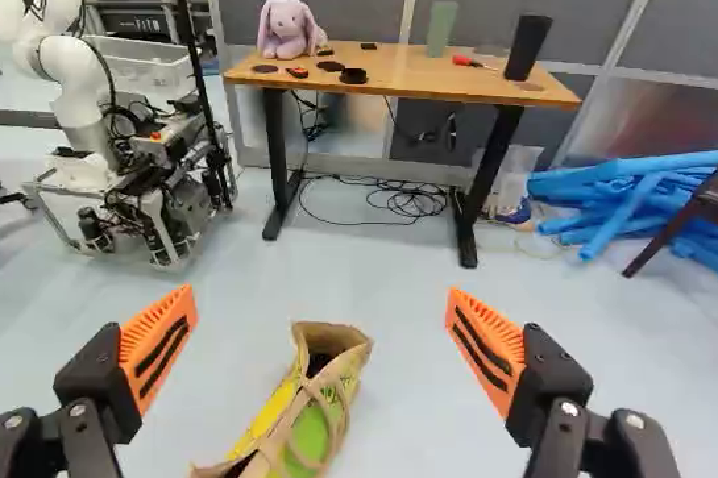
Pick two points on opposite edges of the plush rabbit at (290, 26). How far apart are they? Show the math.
Actual span ~ 19.6 cm
Edges: (260, 26), (319, 26)
Apparent span = 319 - 260 = 59 px
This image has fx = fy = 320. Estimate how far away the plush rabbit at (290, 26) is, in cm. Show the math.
Distance from the camera = focal length * actual span / apparent span = 320 * 19.6 / 59 = 106.3 cm
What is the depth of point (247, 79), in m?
0.88
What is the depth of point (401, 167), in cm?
157.0
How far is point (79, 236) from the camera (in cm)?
121.7
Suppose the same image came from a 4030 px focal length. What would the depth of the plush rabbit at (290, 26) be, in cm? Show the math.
Distance from the camera = focal length * actual span / apparent span = 4030 * 19.6 / 59 = 1338.8 cm
